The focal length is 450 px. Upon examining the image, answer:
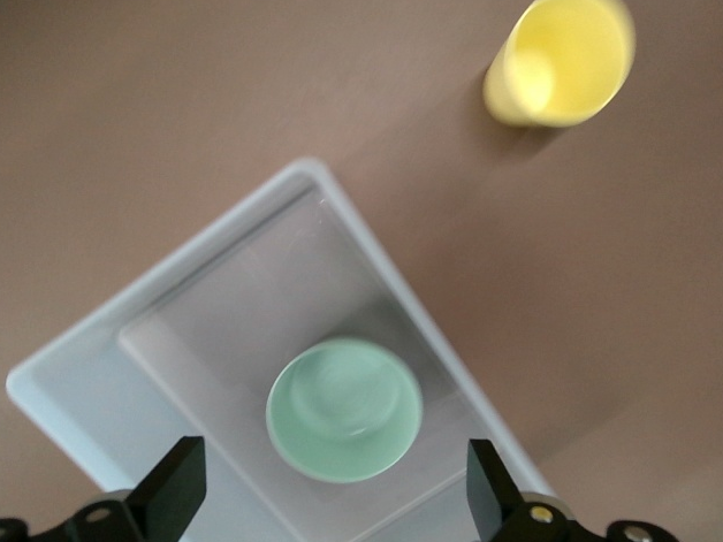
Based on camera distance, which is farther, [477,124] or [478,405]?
[478,405]

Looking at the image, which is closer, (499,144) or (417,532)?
(499,144)

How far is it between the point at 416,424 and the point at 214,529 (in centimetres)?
19.0

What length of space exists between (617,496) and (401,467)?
21.9cm

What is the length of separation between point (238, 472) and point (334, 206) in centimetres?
26.5

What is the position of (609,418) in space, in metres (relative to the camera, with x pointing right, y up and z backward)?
(0.233, -0.138, -0.411)

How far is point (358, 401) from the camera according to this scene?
0.40 meters

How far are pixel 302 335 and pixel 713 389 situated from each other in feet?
1.25

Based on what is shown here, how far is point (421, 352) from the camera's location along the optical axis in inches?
15.49

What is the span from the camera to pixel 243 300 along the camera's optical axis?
381mm

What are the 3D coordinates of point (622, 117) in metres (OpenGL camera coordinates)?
(0.209, 0.123, -0.354)

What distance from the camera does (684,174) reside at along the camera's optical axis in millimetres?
363

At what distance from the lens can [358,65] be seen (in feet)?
1.12

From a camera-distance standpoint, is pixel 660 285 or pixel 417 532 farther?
pixel 417 532

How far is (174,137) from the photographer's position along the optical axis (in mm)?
352

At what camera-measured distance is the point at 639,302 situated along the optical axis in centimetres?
38.6

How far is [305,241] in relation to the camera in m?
0.37
